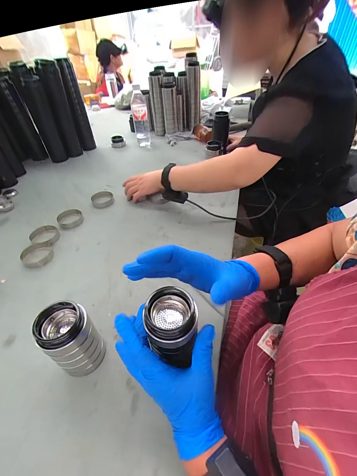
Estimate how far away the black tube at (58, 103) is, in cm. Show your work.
Endpoints: (42, 59), (79, 156)
Physical size ≈ 40.2 cm
Apparent size = √((79 - 42)² + (156 - 59)²) = 104 px
Focal length ≈ 220 px
Depth = focal length · physical size / apparent size = 220 · 40.2 / 104 = 85.0 cm
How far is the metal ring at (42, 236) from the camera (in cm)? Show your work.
Endpoints: (29, 235), (59, 238)
Physical size ≈ 7.6 cm
Apparent size = √((59 - 29)² + (238 - 235)²) = 30 px
Depth = focal length · physical size / apparent size = 220 · 7.6 / 30 = 55.7 cm
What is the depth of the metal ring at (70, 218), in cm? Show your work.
Endpoints: (56, 219), (83, 219)
Physical size ≈ 7.5 cm
Apparent size = 83 - 56 = 27 px
Depth = focal length · physical size / apparent size = 220 · 7.5 / 27 = 61.1 cm
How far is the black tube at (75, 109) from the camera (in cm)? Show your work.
Endpoints: (63, 58), (90, 151)
Physical size ≈ 39.4 cm
Apparent size = √((90 - 63)² + (151 - 58)²) = 97 px
Depth = focal length · physical size / apparent size = 220 · 39.4 / 97 = 89.4 cm
